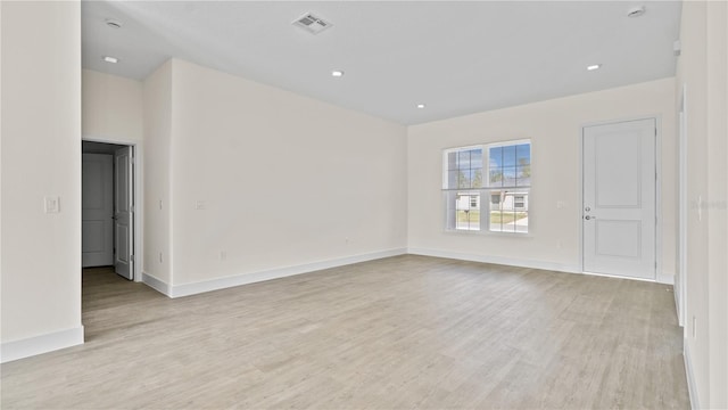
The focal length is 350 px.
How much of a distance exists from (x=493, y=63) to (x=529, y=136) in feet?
7.44

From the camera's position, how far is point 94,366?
2451 mm

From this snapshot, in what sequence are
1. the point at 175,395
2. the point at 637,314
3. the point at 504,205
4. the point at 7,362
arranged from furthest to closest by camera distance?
the point at 504,205 → the point at 637,314 → the point at 7,362 → the point at 175,395

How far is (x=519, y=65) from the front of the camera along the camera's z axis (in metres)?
4.31

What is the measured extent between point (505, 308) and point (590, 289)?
1.60 meters

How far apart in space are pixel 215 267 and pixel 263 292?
0.74 metres

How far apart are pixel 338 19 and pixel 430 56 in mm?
1290

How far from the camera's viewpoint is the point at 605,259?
5316mm

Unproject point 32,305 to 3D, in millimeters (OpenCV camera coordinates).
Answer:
(-2512, 763, 2652)

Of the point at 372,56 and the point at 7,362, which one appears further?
the point at 372,56

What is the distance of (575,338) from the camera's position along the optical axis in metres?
2.92

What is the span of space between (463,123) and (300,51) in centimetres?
398

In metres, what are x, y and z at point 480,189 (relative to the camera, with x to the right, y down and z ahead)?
(2.26, -0.30, 6.78)

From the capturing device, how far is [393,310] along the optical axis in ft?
12.1

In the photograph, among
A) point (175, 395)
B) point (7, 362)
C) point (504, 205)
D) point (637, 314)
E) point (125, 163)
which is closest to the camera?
point (175, 395)

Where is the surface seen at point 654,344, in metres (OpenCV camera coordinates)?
(2.34, 1.12, 2.81)

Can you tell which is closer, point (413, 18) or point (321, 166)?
point (413, 18)

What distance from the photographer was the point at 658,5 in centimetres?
298

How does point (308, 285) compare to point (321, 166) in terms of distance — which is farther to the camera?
point (321, 166)

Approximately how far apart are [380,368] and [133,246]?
4.36 meters

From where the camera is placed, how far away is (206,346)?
277cm

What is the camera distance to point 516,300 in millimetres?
4059

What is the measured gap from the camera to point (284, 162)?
538 centimetres
